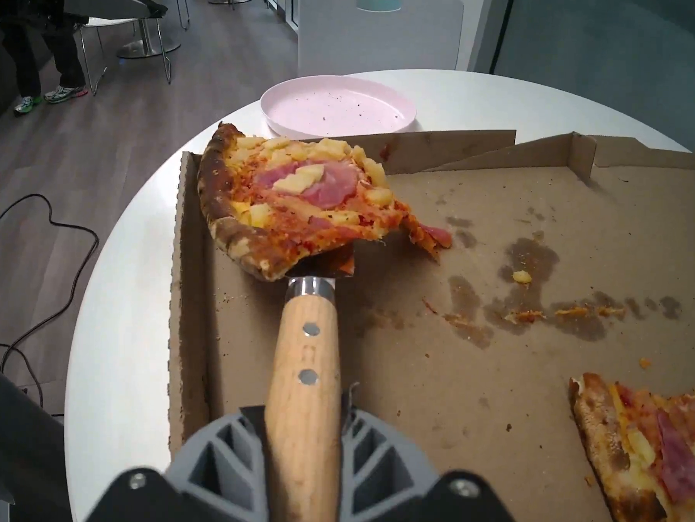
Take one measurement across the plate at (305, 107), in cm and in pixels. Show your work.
Real span ≈ 18.9 cm
Edges: (262, 109), (413, 102)
Apparent span = √((413 - 262)² + (109 - 102)²) = 151 px
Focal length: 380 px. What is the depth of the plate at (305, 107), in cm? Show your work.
Depth = focal length × real span / apparent span = 380 × 18.9 / 151 = 47.6 cm
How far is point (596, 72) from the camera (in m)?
0.733
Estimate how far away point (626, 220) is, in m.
0.330
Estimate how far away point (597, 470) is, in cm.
17.6
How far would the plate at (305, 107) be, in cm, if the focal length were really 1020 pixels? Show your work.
Depth = focal length × real span / apparent span = 1020 × 18.9 / 151 = 127.7 cm
